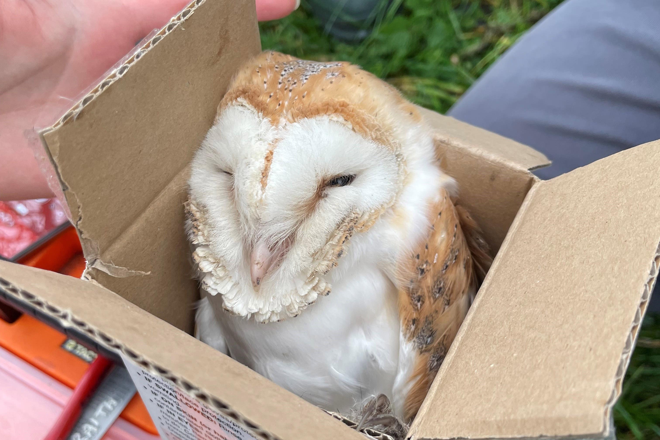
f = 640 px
Estimate the distance from the camera to the open box flap seen at x=485, y=142.
Answer:
The open box flap seen at x=485, y=142 is at a depth of 12.9 inches.
